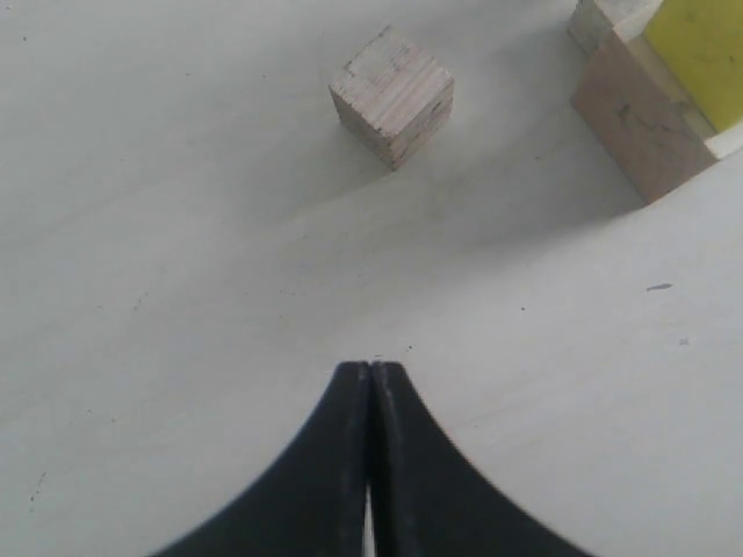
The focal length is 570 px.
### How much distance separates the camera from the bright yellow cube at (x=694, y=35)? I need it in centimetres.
About 24.2 centimetres from the camera.

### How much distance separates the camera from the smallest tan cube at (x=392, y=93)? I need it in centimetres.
About 31.0 centimetres from the camera.

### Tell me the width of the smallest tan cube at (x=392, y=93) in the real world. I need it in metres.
I'd estimate 0.062 metres.

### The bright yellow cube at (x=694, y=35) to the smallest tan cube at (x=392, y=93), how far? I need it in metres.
Roughly 0.141 metres.

